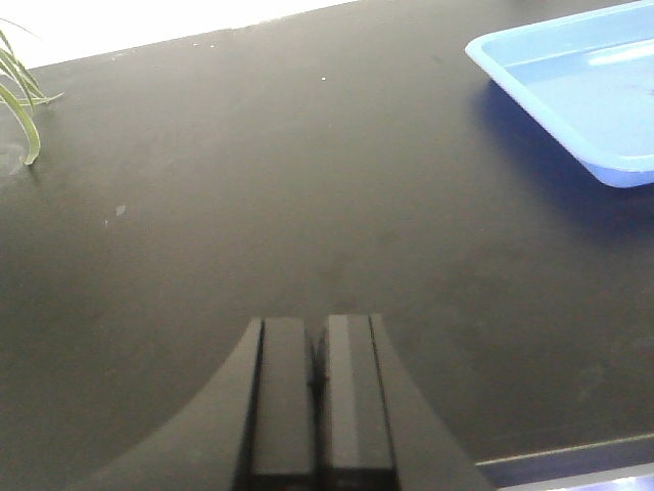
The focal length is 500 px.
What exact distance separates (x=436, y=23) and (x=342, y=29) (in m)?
0.124

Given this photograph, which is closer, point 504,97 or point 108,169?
point 504,97

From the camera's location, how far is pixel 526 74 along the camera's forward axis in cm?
47.5

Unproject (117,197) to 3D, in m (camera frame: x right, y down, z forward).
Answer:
(-0.172, -0.022, 0.434)

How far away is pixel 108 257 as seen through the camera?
1.210 ft

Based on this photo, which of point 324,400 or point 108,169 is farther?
point 108,169

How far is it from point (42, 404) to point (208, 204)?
0.181 metres

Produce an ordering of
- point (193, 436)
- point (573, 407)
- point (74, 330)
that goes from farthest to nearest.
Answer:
point (74, 330), point (573, 407), point (193, 436)

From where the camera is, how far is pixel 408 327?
0.269m

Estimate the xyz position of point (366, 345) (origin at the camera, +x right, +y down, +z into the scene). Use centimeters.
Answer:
(1.0, 2.4, 9.8)

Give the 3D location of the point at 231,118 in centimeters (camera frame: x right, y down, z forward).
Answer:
(-8.9, -10.9, 51.9)

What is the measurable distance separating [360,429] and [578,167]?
0.329m

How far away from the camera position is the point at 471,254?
303 millimetres

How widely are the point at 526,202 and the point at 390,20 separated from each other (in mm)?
429

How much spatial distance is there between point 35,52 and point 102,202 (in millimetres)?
534

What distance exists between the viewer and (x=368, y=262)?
0.313m

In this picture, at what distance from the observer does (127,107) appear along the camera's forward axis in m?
0.592

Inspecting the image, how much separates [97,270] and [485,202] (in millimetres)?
274

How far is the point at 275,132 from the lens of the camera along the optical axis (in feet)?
1.563

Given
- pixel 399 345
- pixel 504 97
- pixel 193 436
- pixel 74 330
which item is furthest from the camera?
pixel 504 97

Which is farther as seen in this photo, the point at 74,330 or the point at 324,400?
the point at 74,330

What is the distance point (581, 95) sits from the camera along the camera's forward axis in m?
0.425

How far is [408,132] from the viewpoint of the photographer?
43.0 cm
